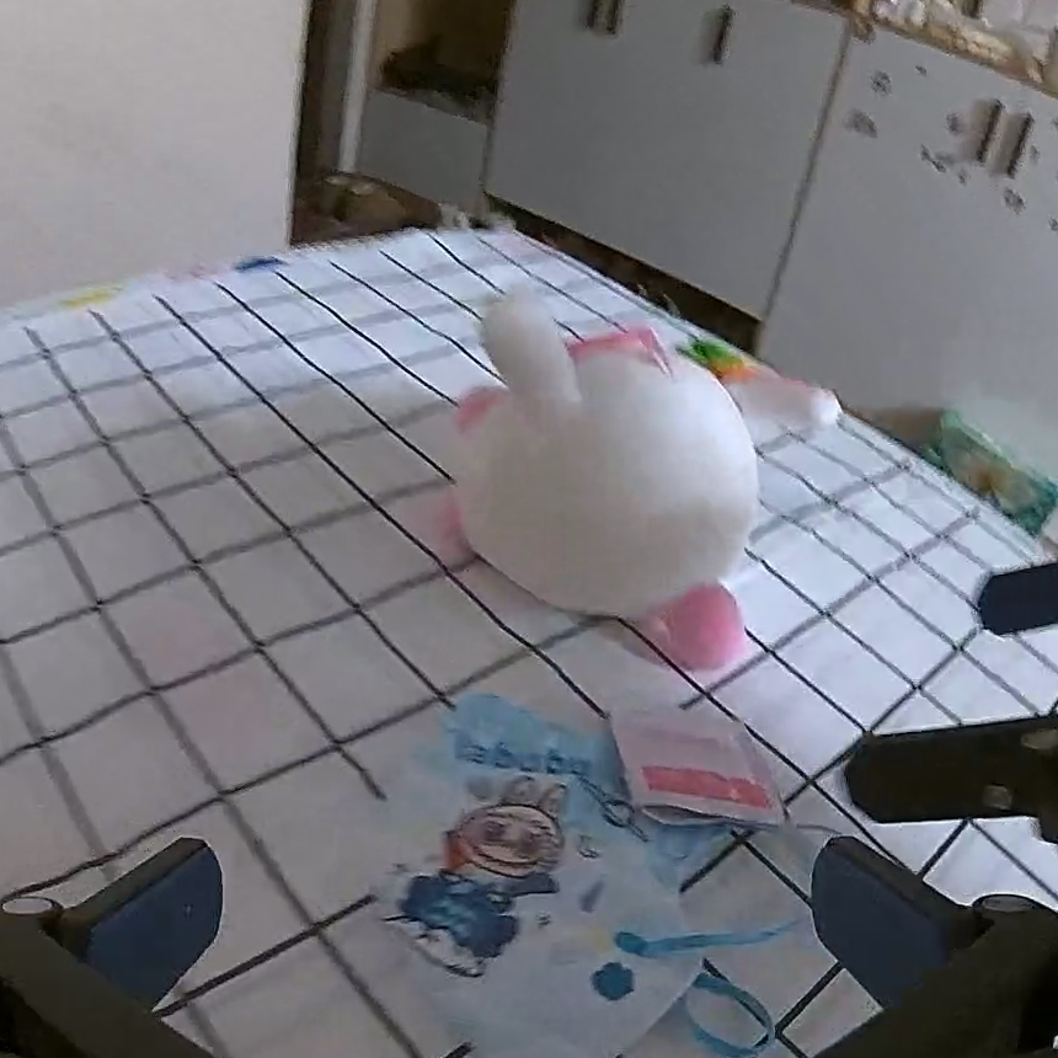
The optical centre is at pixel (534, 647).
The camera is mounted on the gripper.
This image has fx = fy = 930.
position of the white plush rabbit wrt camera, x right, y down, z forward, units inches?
(1.0, -1.6, 10.9)
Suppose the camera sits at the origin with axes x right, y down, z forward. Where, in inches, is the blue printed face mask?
(0.1, 2.6, 9.0)
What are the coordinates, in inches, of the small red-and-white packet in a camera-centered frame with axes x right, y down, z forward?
(2.0, 1.7, 10.4)
